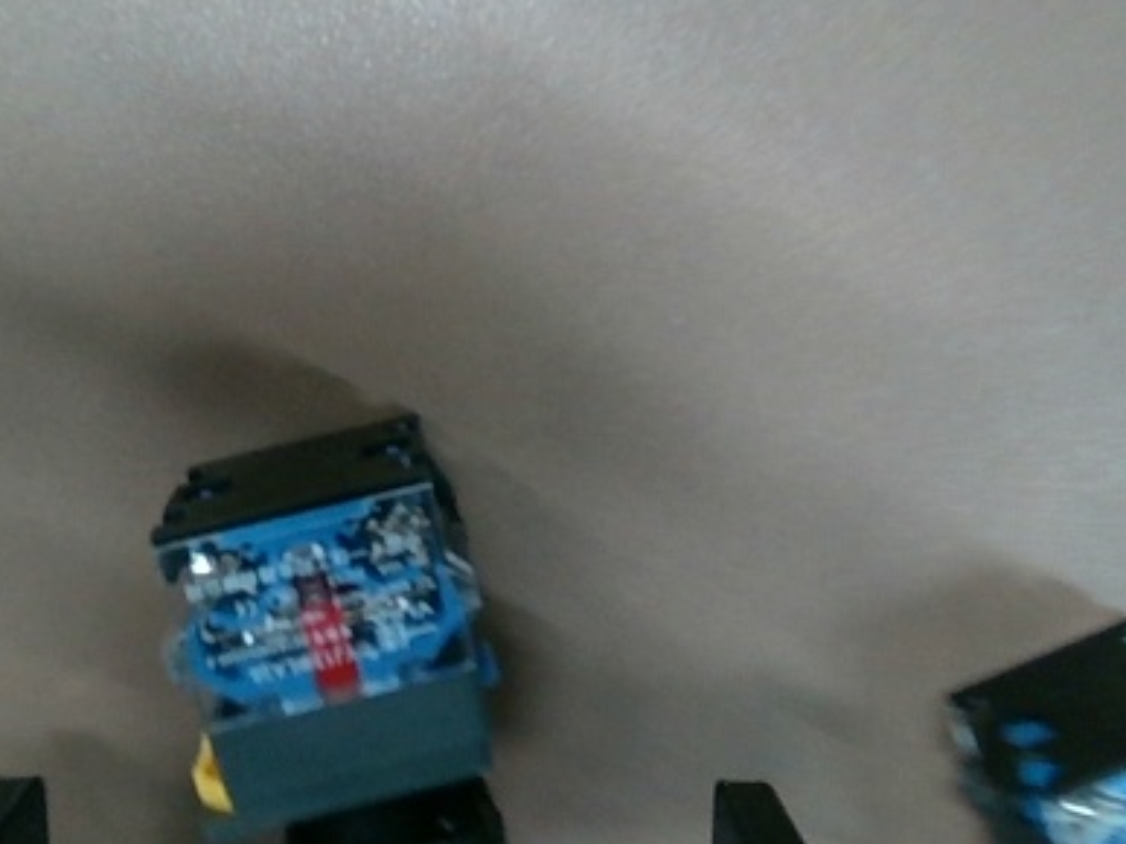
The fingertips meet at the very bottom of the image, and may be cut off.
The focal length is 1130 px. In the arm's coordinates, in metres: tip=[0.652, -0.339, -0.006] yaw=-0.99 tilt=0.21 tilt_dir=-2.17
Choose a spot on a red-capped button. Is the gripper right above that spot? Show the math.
Red-capped button: pixel (336, 761)
Going straight down, the gripper lands at: (383, 805)
Error right in the picture ~ -0.006 m
Error up in the picture ~ 0.012 m
Picture right, in the arm's axes = (cos(yaw), sin(yaw)) = (cos(-0.99), sin(-0.99)) = (0.549, -0.836)
Picture up, in the arm's axes = (-sin(yaw), cos(yaw)) = (0.836, 0.549)
Move = error right * picture right + error up * picture up = -0.006 * (0.549, -0.836) + 0.012 * (0.836, 0.549) = (0.007, 0.012) m
Goal = tip + move = (0.652, -0.339) + (0.007, 0.012) = (0.659, -0.327) m
Distance to move = sqrt(0.007**2 + 0.012**2) = 0.014 m
Lined up (within 0.02 m)? 0.014 < 0.02, so yes
